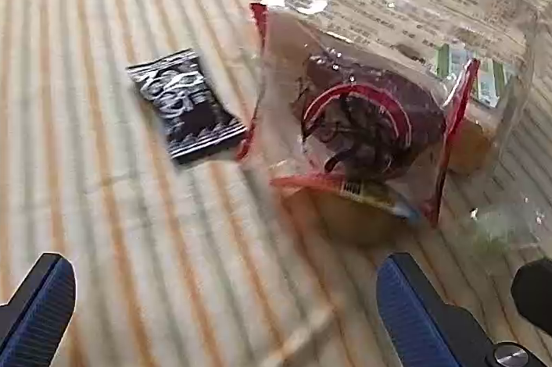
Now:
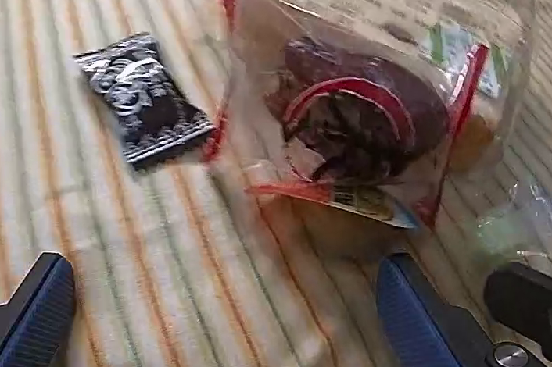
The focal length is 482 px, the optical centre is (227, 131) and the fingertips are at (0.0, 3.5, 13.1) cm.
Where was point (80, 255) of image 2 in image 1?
[126, 232]
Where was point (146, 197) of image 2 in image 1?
[186, 186]
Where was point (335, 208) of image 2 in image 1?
[344, 196]
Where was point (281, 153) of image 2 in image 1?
[300, 149]
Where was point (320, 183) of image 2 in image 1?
[332, 175]
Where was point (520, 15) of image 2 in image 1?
[524, 36]
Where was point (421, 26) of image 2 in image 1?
[429, 46]
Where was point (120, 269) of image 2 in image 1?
[161, 243]
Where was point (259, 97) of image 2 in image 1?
[285, 104]
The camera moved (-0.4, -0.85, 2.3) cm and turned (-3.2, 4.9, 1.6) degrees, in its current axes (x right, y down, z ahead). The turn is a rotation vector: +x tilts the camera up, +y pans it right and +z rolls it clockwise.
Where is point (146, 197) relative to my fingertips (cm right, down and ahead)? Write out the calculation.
Match in image 1: (186, 186)
Lens distortion: small
Without the rotation = (186, 186) rotated by (3.2, -4.9, -1.6) degrees = (146, 161)
Parallax in y = 161 - 197 = -36 px
Pixels from centre = 161 - 131 = 30 px
Depth = (focal length * move down - pixels from centre * move ahead) / parallax = (482 * (-0.85) - 30 * 2.3) / (-36) = (-409.7 - 69) / (-36) = -478.7 / (-36) = 13.3 cm
Right of the camera = (x - centre x) * depth / focal length = (146 - 227) * 13.3 / 482 = -2.2 cm
Down from the camera = (y - centre y) * depth / focal length = (197 - 131) * 13.3 / 482 = 1.8 cm
From the fingertips = (right, down, depth) - fingertips = (-2.2, 1.8, 13.3) - (0.0, 3.5, 13.1) = (-2.2, -1.7, 0.2) cm
Between the fingers? maybe
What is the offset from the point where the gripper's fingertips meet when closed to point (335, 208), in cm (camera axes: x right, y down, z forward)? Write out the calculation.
Match in image 1: (344, 196)
Lens distortion: small
Without the rotation = (344, 196) rotated by (3.2, -4.9, -1.6) degrees = (302, 165)
Parallax in y = 165 - 208 = -43 px
Pixels from centre = 165 - 131 = 34 px
Depth = (focal length * move down - pixels from centre * move ahead) / parallax = (482 * (-0.85) - 34 * 2.3) / (-43) = (-409.7 - 78.2) / (-43) = -487.9 / (-43) = 11.3 cm
Right of the camera = (x - centre x) * depth / focal length = (335 - 227) * 11.3 / 482 = 2.5 cm
Down from the camera = (y - centre y) * depth / focal length = (208 - 131) * 11.3 / 482 = 1.8 cm
From the fingertips = (right, down, depth) - fingertips = (2.5, 1.8, 11.3) - (0.0, 3.5, 13.1) = (2.5, -1.7, -1.8) cm
Between the fingers? no
